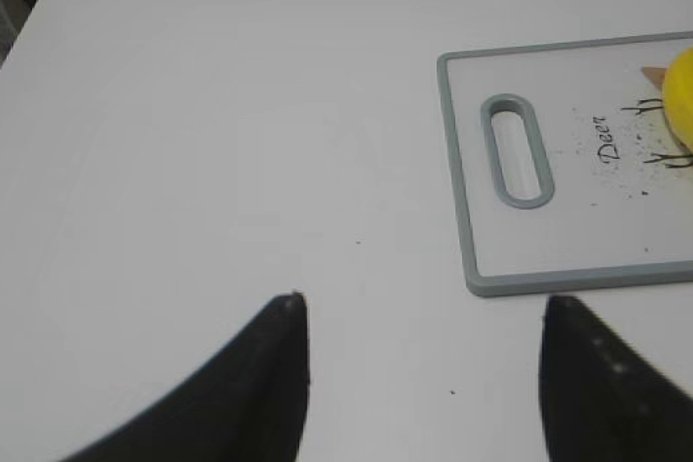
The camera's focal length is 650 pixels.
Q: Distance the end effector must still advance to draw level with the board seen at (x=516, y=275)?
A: About 9.8 inches.
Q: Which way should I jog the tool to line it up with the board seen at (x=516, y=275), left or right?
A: right
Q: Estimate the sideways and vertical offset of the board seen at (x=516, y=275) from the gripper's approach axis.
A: Right 2.3 inches, down 5.0 inches.
